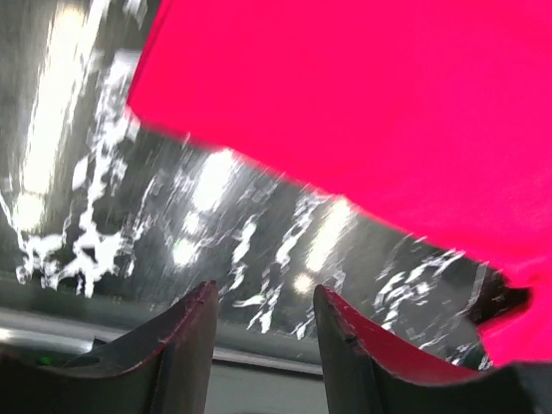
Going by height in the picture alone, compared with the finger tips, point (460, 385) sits lower.
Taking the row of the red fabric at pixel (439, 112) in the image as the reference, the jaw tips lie below it.
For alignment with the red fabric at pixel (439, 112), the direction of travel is right.
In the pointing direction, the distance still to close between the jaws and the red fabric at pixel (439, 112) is 0.161 metres.
